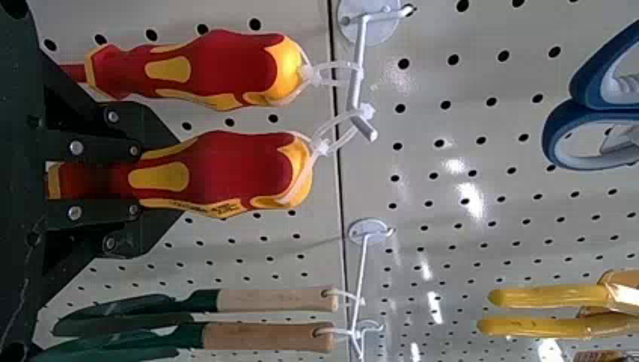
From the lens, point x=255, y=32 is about seven inches away.
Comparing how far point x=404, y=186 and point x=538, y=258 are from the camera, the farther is point x=538, y=258.
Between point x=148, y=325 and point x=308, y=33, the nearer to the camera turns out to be point x=308, y=33.
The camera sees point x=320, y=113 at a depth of eight inches.
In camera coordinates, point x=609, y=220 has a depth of eleven inches.
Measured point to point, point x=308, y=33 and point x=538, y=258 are twelve inches apart.
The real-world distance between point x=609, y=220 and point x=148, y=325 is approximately sixteen inches.
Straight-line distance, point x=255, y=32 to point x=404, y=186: six inches.
